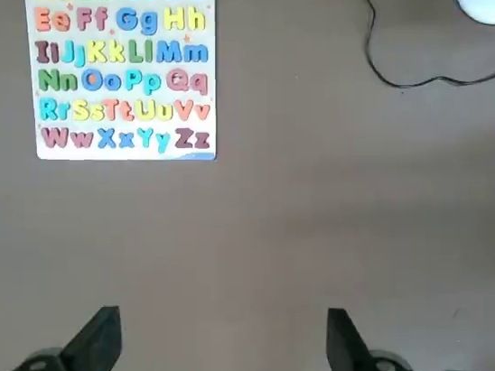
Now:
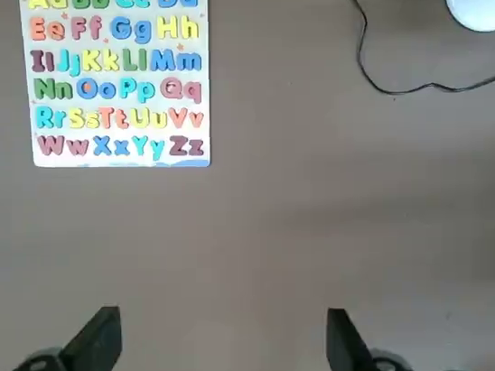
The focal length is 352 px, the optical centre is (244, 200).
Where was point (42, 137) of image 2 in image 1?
[45, 129]
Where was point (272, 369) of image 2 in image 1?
[277, 367]
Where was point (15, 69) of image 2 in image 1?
[19, 61]
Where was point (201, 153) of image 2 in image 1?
[207, 145]
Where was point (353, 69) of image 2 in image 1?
[361, 62]
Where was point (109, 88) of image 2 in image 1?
[114, 80]
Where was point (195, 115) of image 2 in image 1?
[201, 107]
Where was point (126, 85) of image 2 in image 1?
[132, 76]
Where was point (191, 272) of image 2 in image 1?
[196, 267]
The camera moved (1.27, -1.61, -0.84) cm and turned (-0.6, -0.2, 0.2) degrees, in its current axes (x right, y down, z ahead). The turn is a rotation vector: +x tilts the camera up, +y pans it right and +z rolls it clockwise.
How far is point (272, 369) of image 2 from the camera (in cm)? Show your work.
Match in image 1: (277, 367)
Lens distortion: small
Without the rotation = (277, 367) rotated by (0.6, 0.2, -0.2) degrees = (279, 362)
Disparity in x = 279 - 272 = 7 px, too small to triangulate
Estimated depth ≈ 65.4 cm
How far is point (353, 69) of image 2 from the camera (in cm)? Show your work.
Match in image 1: (361, 62)
Lens distortion: small
Without the rotation = (361, 62) rotated by (0.6, 0.2, -0.2) degrees = (362, 57)
Disparity in y = 57 - 69 = -12 px
Pixels from centre = 57 - 200 = -143 px
Depth = (focal length * move down - pixels from centre * move ahead) / disparity = (352 * (-1.61) - (-143) * (-0.84)) / (-12) = (-566.72 - 120.12) / (-12) = -686.84 / (-12) = 57.2 cm
